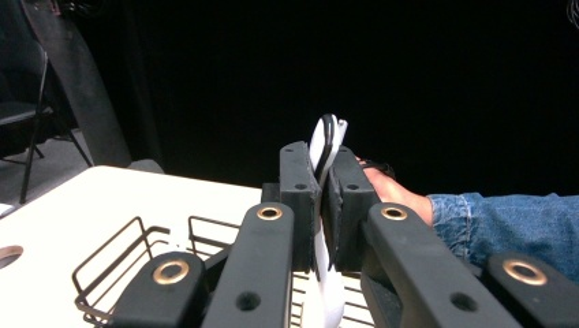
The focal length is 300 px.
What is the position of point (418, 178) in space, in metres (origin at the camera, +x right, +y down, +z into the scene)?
(0.425, 0.046, 0.974)

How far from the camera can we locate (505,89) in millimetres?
782

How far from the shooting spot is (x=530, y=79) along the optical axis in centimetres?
75.7

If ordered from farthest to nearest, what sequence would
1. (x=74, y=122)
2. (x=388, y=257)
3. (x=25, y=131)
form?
(x=74, y=122) → (x=25, y=131) → (x=388, y=257)

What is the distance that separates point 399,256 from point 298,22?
3.069 feet

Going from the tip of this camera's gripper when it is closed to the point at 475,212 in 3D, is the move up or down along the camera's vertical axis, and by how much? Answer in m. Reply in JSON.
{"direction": "down", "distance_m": 0.050}

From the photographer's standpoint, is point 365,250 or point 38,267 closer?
point 365,250

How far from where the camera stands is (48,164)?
190.0 centimetres

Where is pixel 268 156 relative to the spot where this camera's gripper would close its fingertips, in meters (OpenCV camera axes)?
(-0.091, -0.038, 1.037)

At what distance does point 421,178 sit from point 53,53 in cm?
149.3

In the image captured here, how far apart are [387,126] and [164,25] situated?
877 millimetres

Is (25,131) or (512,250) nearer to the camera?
(512,250)

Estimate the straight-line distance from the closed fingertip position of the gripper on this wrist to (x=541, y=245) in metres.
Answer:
0.35

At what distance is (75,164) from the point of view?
1902 millimetres

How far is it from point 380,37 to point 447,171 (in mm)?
462

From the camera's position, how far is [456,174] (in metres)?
0.93

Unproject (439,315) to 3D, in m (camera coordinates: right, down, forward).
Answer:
(0.024, 0.024, 0.047)

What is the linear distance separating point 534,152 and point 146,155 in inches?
61.47

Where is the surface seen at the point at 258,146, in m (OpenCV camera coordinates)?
(-0.119, -0.067, 1.148)

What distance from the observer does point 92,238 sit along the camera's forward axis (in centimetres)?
42.8

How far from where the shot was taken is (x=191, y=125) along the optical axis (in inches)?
48.99

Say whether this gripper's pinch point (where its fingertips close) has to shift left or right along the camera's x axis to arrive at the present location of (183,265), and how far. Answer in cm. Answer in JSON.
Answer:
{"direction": "left", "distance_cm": 3.1}

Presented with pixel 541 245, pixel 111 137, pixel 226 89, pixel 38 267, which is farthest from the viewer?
pixel 111 137

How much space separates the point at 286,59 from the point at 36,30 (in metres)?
1.03

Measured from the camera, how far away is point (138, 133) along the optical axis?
1.44 m

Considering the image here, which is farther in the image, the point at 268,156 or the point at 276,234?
the point at 268,156

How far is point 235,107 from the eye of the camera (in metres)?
1.11
